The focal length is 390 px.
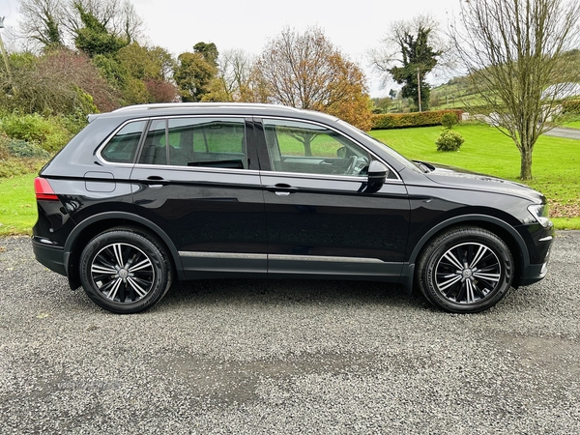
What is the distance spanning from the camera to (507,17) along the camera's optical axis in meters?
10.9

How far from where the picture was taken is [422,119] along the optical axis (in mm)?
40125

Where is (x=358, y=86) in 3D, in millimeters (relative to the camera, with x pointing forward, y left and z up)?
(17875, -3103, 5964)

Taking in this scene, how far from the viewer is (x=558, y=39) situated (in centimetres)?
1073

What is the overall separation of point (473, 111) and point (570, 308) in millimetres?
10899

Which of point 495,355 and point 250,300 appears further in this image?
point 250,300

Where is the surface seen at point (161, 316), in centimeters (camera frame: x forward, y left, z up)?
(361, 118, -91)

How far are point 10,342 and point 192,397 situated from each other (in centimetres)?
179

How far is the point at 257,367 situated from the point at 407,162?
2.26 m

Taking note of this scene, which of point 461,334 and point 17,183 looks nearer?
point 461,334

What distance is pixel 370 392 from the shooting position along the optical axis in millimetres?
2518

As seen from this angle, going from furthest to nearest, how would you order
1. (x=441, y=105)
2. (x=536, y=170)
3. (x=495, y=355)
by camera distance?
(x=441, y=105)
(x=536, y=170)
(x=495, y=355)

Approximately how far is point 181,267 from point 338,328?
1.53m

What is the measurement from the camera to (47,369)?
111 inches

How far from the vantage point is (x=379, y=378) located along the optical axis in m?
2.66

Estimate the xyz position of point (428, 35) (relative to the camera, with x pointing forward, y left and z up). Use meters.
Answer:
(46.69, -16.50, 21.67)

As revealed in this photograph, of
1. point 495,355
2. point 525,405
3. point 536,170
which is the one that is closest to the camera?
point 525,405

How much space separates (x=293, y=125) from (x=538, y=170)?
50.5 ft

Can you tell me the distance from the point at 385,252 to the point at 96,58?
1439 inches

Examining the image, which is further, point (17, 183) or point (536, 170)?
point (536, 170)

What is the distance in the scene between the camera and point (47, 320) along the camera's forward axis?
3.55 m

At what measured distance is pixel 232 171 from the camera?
3500 mm

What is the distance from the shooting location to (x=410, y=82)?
47.7 m
